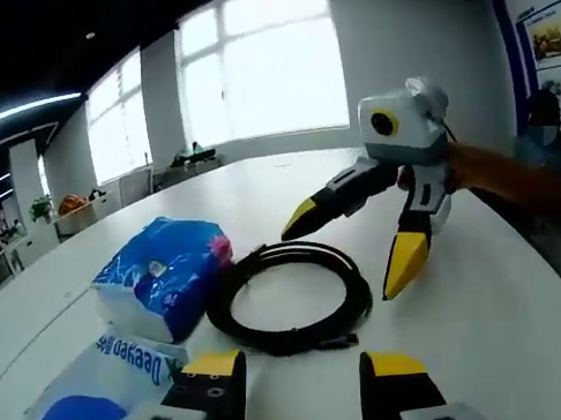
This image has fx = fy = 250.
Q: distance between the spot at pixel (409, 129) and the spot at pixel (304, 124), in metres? Approximately 2.337 metres
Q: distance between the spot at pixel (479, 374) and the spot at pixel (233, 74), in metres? Approximately 2.984 metres
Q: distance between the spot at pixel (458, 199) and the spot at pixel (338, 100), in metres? Approximately 2.085 metres
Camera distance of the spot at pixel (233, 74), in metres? Approximately 2.466 metres
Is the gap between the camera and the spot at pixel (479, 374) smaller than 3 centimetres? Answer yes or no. No
